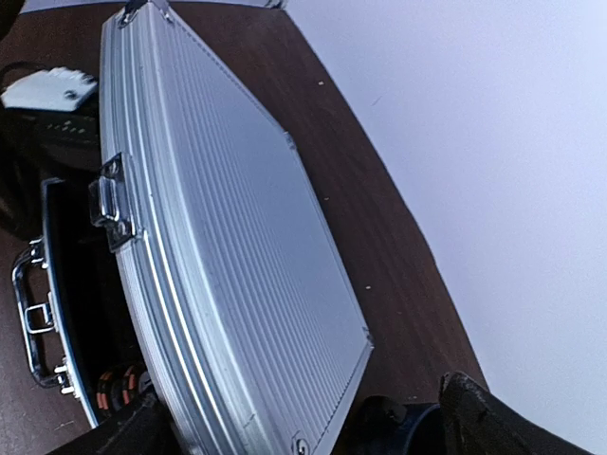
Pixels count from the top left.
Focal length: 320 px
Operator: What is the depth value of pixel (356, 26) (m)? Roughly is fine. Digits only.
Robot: 0.43
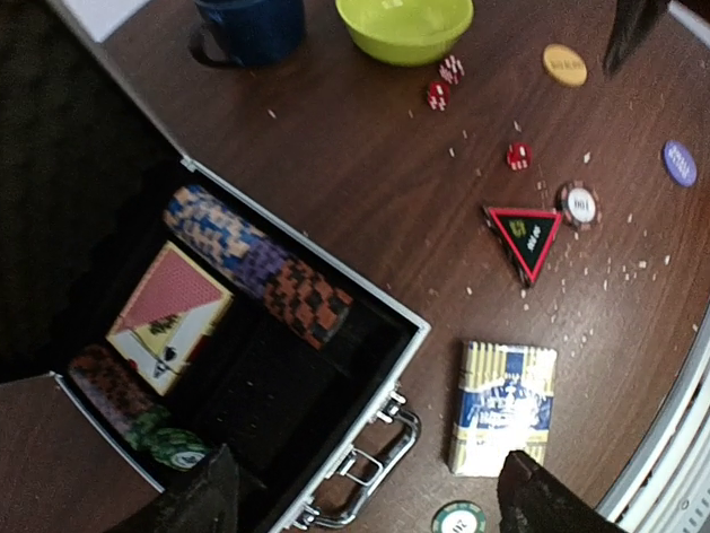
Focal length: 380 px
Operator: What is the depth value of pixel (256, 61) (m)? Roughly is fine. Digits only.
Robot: 0.30
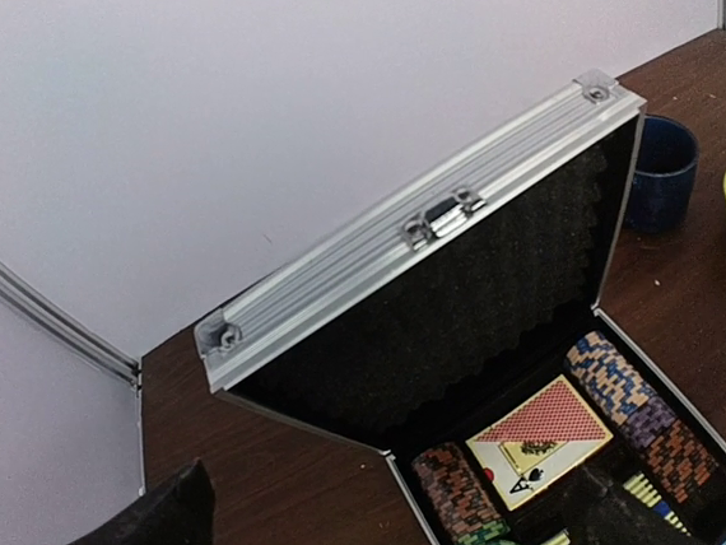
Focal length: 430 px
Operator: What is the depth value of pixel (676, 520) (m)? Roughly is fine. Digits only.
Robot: 0.20
